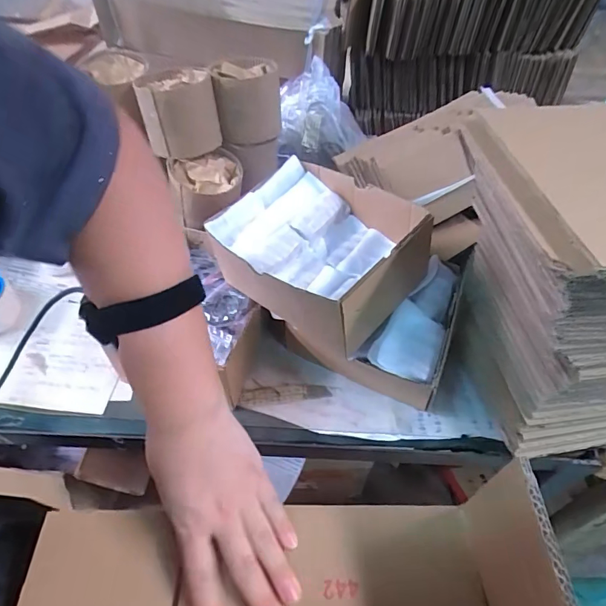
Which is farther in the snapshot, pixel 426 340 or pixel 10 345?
pixel 10 345

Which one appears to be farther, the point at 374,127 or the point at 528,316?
the point at 374,127

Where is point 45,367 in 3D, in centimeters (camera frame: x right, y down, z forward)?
(-32.3, 8.1, 55.8)

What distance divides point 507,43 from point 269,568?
0.809m

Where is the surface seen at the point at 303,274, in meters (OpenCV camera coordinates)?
(0.001, -0.032, 0.489)

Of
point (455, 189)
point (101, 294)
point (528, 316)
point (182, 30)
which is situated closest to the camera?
point (101, 294)

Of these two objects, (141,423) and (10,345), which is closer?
(141,423)

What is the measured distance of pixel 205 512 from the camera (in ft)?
1.036

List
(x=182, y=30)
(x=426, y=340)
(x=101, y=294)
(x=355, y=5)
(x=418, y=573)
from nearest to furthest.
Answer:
(x=101, y=294) → (x=418, y=573) → (x=426, y=340) → (x=355, y=5) → (x=182, y=30)

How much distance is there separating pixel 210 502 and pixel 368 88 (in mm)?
685

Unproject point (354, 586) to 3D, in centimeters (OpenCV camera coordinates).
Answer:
(3.8, 20.9, 32.7)

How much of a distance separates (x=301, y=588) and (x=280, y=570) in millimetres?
20

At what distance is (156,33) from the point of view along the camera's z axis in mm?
736

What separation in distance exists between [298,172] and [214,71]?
0.196 metres

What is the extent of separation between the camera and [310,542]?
343 millimetres

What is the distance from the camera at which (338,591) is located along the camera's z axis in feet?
1.066

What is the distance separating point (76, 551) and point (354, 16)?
767 millimetres

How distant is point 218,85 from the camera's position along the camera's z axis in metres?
0.546

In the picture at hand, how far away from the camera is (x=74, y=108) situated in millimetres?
237

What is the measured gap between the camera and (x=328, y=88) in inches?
25.38

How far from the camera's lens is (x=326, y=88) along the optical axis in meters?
0.648

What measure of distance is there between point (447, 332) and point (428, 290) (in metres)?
0.051

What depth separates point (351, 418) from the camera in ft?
1.718
